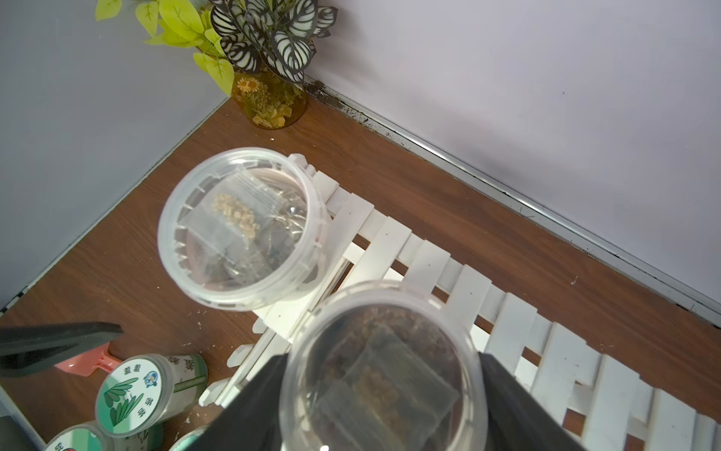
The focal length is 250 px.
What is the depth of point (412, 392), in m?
0.083
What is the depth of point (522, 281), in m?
0.446
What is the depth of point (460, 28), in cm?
34.0
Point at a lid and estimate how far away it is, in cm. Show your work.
Position in the image: (384, 382)
Edges: (287, 366), (479, 366)
Size in the image = 479 - 287 = 192 px
Physical size ≈ 6.6 cm
Depth = focal length × physical size / size in the image = 250 × 6.6 / 192 = 8.6 cm
